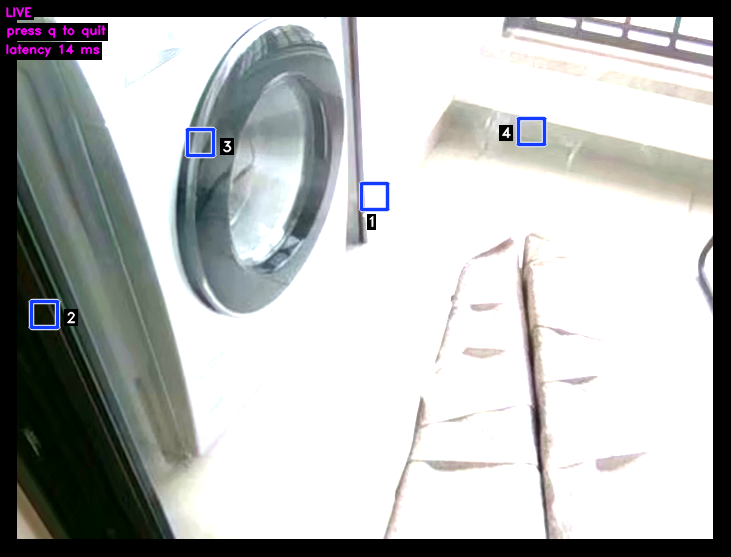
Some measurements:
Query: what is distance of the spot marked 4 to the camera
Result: ~6.7 ft
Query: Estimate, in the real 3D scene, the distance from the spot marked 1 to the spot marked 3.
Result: ~2.5 ft
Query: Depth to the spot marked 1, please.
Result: ~5.8 ft
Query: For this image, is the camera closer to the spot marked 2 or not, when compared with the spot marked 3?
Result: yes
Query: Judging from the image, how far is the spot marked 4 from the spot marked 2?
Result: ~5.1 ft
